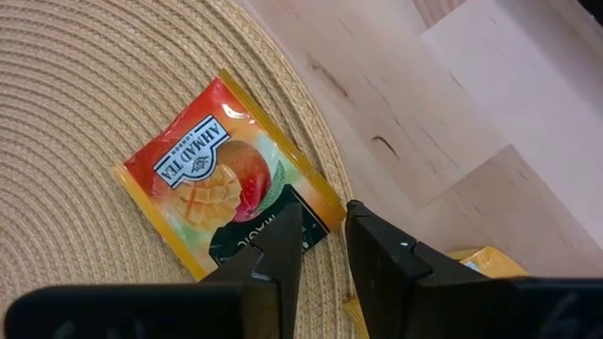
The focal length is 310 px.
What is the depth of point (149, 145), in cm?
13.0
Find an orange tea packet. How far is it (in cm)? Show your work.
Pixel: (219, 173)
Edges: (171, 247), (290, 140)
Size in the image = sqrt((290 - 171)^2 + (247 - 140)^2) = 160 px
True size: about 6.6 cm
Depth = focal length * true size / size in the image = 310 * 6.6 / 160 = 12.8 cm
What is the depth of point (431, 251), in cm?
7.0
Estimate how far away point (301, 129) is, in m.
0.129
